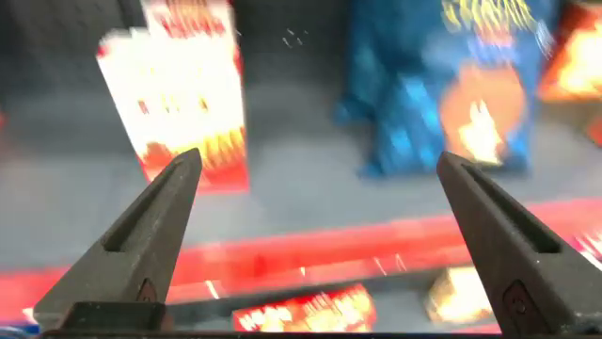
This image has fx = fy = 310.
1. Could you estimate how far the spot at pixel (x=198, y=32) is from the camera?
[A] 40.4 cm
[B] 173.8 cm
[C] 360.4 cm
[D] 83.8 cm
[A] 40.4 cm
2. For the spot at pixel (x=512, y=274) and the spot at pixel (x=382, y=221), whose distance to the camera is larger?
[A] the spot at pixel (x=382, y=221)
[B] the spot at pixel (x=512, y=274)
[A] the spot at pixel (x=382, y=221)
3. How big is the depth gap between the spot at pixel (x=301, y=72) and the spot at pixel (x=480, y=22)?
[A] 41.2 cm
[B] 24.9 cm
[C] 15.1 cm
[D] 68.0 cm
[B] 24.9 cm
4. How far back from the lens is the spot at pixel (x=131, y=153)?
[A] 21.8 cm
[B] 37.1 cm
[B] 37.1 cm
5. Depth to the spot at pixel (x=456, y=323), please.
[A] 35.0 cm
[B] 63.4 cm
[B] 63.4 cm
